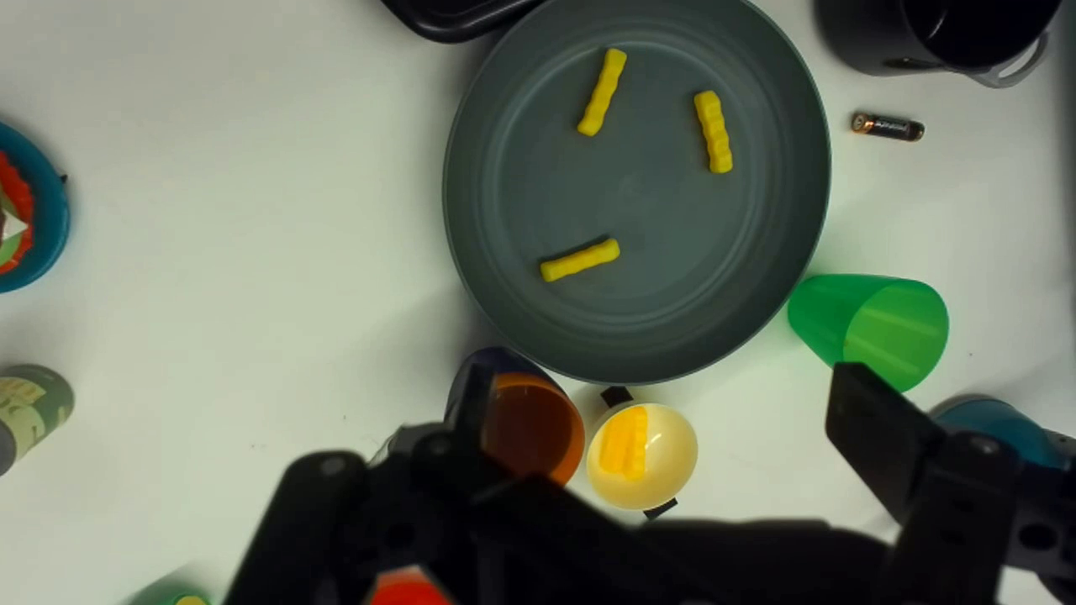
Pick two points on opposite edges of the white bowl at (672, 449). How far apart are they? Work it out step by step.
Real span: about 7.9 cm
Edges: (624, 508), (655, 404)
Span in the image = sqrt((655 - 624)^2 + (508 - 404)^2) = 109 px
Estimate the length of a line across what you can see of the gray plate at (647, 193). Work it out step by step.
Real span: about 25.1 cm
Edges: (442, 192), (830, 192)
Span in the image = 830 - 442 = 388 px
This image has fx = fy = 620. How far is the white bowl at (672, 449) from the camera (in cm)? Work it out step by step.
Depth = focal length * real span / span in the image = 620 * 7.9 / 109 = 44.9 cm
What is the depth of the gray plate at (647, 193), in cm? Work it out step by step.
Depth = focal length * real span / span in the image = 620 * 25.1 / 388 = 40.1 cm
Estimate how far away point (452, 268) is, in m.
0.403
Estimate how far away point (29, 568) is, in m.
0.398
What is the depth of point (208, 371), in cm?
38.8
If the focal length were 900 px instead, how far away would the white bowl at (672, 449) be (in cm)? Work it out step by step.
Depth = focal length * real span / span in the image = 900 * 7.9 / 109 = 65.2 cm
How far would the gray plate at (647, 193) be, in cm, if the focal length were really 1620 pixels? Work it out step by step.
Depth = focal length * real span / span in the image = 1620 * 25.1 / 388 = 104.8 cm
